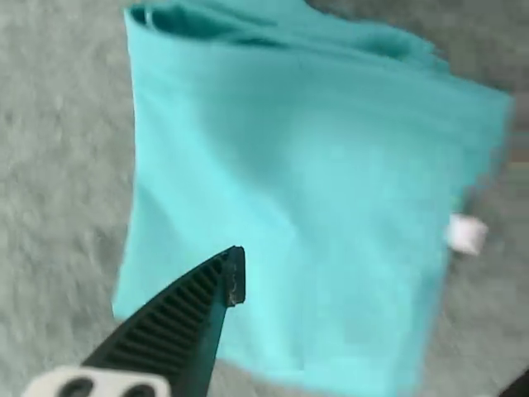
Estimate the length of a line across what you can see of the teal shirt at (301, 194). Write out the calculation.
Physical size ≈ 17.1 cm
Opposite edges: (136, 159), (484, 233)
Size in pixels = √((484 − 136)² + (233 − 159)²) = 356 px
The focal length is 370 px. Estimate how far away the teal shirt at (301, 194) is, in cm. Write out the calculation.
Depth = focal length × physical size / size in pixels = 370 × 17.1 / 356 = 17.8 cm
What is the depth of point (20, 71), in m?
0.19
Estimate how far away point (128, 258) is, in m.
0.20
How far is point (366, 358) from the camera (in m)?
0.19
